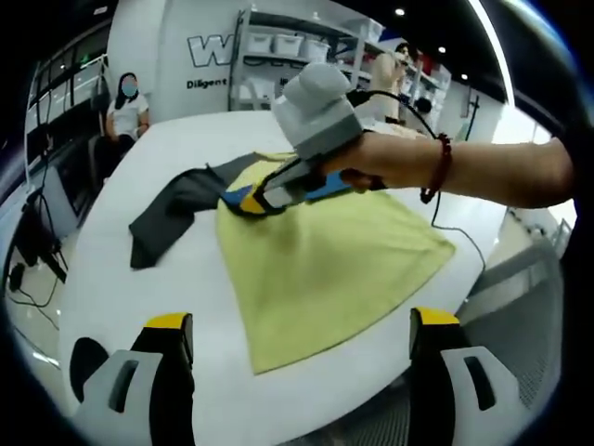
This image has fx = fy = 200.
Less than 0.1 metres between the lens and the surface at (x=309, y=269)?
no

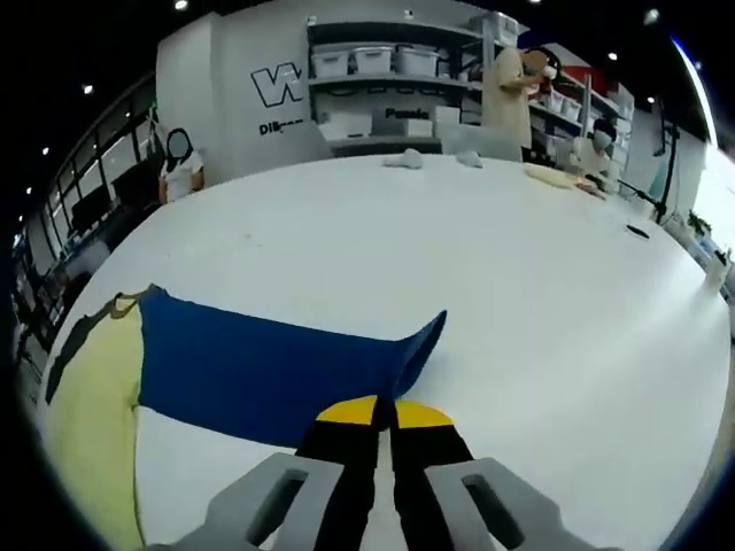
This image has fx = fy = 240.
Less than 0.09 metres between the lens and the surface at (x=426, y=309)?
no

